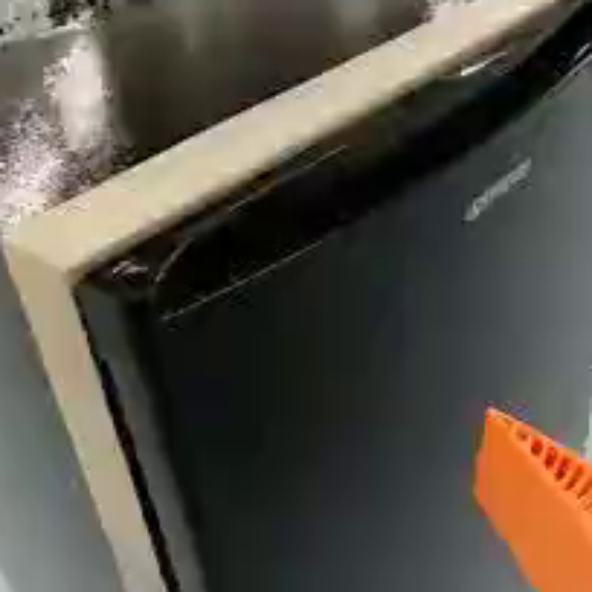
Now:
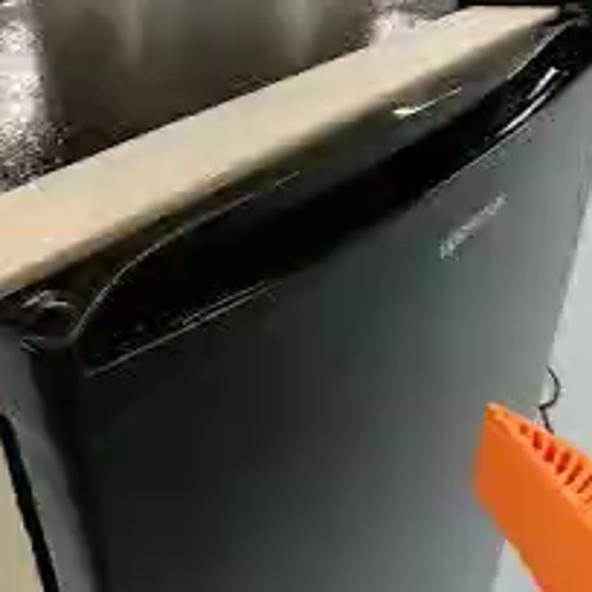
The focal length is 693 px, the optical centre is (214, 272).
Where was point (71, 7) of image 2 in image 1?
[133, 21]
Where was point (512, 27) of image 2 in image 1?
[535, 5]
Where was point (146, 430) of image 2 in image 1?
[214, 367]
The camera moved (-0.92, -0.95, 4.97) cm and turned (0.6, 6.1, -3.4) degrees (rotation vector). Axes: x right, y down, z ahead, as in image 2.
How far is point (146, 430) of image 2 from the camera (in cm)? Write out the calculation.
Match in image 1: (214, 367)
Lens distortion: small
Corrected for the turn = (214, 367) rotated by (-0.6, -6.1, 3.4) degrees = (134, 373)
Shift in y = 373 - 430 = -57 px
Pixels from centre = 373 - 272 = 101 px
Depth = (focal length * move down - pixels from centre * move ahead) / shift = (693 * (-0.95) - 101 * 4.97) / (-57) = (-658.35 - 501.97) / (-57) = -1160.32 / (-57) = 20.4 cm
